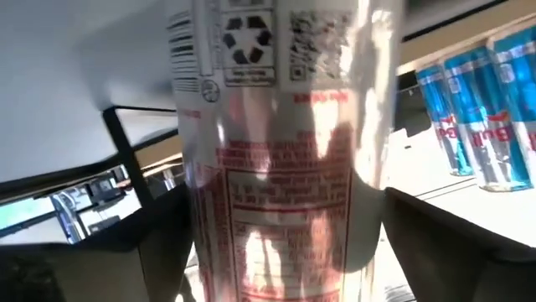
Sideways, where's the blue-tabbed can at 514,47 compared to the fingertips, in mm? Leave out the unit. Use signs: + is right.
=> 154
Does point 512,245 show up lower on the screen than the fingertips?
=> yes
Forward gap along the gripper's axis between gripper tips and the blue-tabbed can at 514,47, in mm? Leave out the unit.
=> 98
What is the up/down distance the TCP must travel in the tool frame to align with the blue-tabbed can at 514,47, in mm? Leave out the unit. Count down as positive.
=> -58
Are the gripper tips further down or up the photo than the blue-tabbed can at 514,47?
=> down
